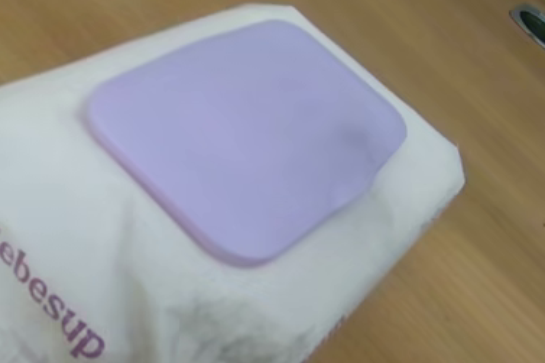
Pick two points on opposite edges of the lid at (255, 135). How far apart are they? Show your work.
Physical size ≈ 6.9 cm
Endpoints: (173, 51), (333, 214)
Size in pixels = √((333 − 173)² + (214 − 51)²) = 228 px
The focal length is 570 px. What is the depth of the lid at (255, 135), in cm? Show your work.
Distance = focal length × physical size ÷ size in pixels = 570 × 6.9 ÷ 228 = 17.2 cm
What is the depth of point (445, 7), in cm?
49.4
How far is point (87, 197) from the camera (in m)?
0.136
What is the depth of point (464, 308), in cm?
28.8
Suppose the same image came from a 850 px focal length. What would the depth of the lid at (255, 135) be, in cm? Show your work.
Distance = focal length × physical size ÷ size in pixels = 850 × 6.9 ÷ 228 = 25.7 cm
